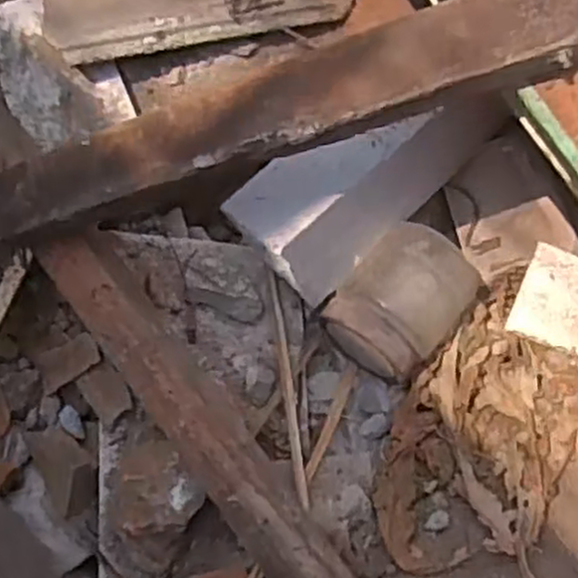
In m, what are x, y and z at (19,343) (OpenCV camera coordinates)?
(-0.244, 0.050, 0.710)

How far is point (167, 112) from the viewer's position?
53.7 centimetres

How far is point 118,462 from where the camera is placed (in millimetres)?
663

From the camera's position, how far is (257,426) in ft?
2.232

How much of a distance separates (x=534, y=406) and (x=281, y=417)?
22.3 centimetres

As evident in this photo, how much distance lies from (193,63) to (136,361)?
0.292m

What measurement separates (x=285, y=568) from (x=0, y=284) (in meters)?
0.346

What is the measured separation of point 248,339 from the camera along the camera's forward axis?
70.8 cm

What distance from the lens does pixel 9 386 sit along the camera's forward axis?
0.707m

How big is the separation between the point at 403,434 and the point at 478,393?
7.5 centimetres

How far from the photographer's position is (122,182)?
0.549 m

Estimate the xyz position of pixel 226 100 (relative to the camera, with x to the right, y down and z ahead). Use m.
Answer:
(-0.042, -0.129, 0.531)

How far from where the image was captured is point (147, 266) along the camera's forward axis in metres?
0.718

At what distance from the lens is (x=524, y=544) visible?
0.572 m

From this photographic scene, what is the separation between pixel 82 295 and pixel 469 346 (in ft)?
1.113

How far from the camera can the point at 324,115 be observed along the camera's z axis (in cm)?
50.6

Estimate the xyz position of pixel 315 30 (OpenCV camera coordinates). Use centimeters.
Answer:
(2.6, -24.2, 71.8)
